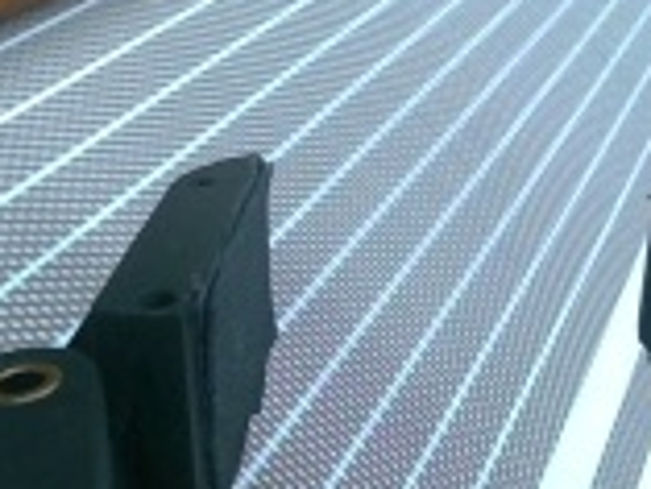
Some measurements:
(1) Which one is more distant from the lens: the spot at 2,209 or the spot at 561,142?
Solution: the spot at 561,142
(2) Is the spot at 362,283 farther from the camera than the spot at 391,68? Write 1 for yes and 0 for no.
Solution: 0
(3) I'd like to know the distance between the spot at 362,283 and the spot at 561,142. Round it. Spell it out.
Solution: ten centimetres
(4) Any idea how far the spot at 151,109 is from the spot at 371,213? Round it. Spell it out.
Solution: five centimetres
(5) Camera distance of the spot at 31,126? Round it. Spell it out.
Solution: seventeen centimetres
